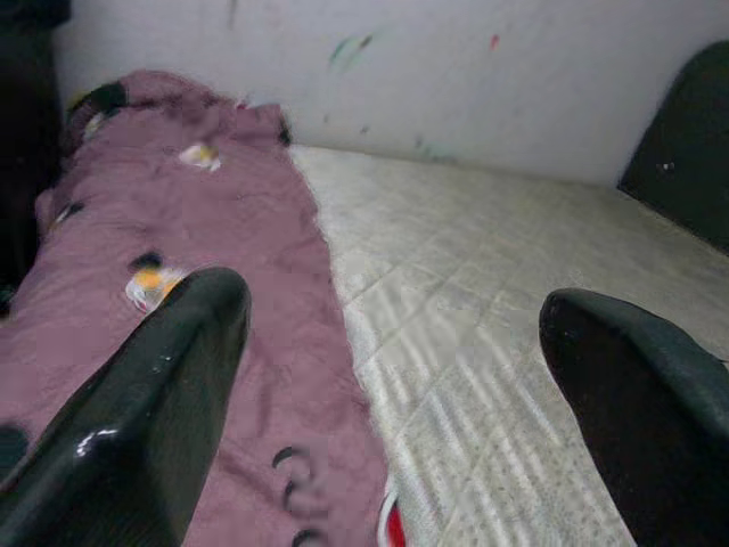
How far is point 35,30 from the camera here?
2.641 feet

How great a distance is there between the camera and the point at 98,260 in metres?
0.670

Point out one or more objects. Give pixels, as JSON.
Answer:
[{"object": "pale wall", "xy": [456, 70]}]

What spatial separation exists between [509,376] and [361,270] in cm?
31.6

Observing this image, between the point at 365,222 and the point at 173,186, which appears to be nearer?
the point at 173,186

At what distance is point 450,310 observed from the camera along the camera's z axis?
0.802m

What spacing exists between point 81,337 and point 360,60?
1044mm

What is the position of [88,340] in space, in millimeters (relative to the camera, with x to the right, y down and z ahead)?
(-332, 79, 544)

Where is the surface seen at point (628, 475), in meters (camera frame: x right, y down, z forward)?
(0.042, 0.032, 0.074)

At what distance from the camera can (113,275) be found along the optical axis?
648 millimetres

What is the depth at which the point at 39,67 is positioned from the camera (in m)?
0.984

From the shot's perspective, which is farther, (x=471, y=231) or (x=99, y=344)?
(x=471, y=231)

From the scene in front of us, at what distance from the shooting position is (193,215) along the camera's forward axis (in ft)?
2.691

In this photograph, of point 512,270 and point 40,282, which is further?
point 512,270

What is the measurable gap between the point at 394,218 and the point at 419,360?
0.471 m

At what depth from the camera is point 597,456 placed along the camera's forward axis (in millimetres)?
83

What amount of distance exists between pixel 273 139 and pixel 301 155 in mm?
108

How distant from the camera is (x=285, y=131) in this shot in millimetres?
1248
